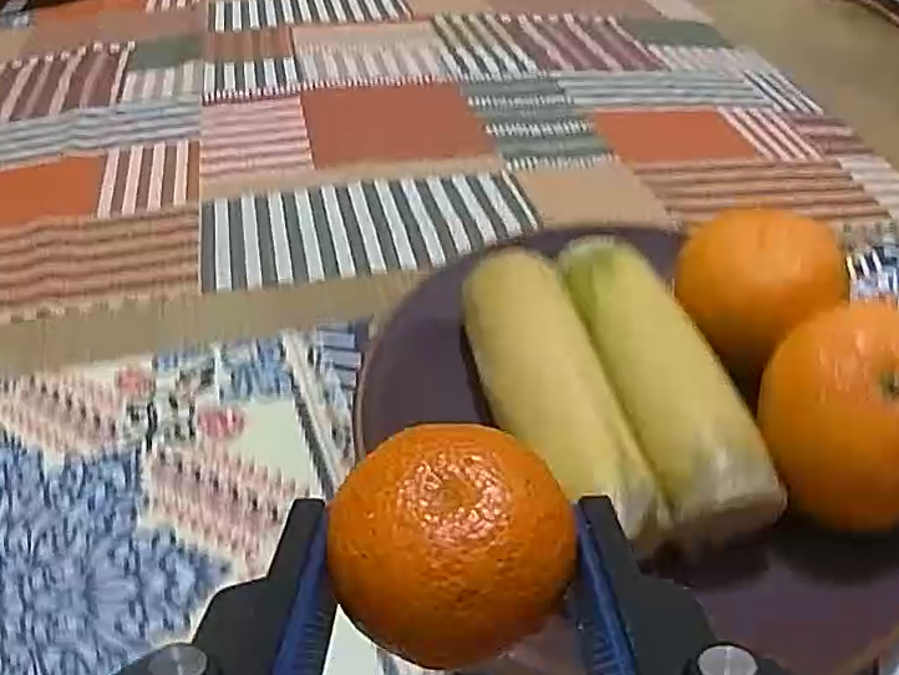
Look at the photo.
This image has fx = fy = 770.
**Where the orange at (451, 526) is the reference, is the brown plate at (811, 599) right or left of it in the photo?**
right

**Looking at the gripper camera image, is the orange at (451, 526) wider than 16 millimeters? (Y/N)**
Y.

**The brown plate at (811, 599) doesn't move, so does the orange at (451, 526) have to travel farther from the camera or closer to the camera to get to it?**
farther

